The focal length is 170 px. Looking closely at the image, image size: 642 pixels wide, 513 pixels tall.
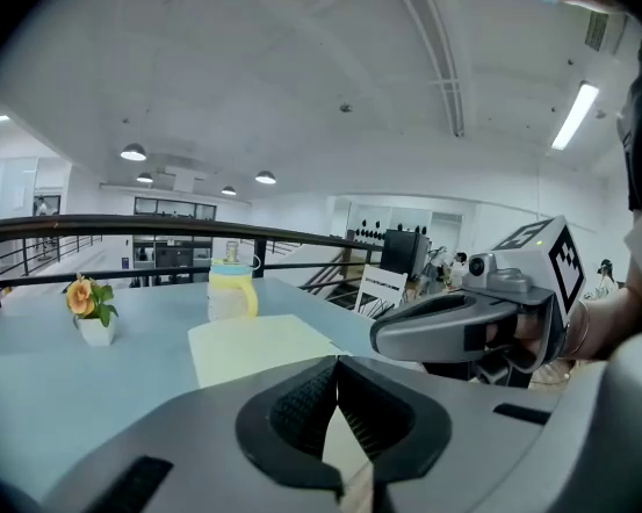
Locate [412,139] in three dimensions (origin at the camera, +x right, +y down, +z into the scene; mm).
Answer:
(1858, -2481, 3032)

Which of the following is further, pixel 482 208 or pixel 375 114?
pixel 375 114

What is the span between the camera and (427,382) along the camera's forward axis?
5.6 cm

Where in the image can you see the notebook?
(258,345)

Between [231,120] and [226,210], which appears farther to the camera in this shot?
[226,210]

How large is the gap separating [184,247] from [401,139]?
7282 mm

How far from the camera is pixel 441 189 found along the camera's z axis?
109.35 inches

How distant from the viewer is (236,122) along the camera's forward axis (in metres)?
3.25

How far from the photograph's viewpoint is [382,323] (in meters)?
0.12

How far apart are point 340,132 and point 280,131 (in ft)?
4.61

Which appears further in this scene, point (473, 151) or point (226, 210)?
point (226, 210)

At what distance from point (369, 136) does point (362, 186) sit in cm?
123.7

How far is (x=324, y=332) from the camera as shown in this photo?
1.544ft

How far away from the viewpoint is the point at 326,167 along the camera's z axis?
4225 mm

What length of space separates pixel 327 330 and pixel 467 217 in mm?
4860

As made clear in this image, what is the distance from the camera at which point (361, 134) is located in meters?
3.68

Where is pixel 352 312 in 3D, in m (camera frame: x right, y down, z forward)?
(0.119, 0.216, 0.639)

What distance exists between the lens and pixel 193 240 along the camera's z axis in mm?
5787
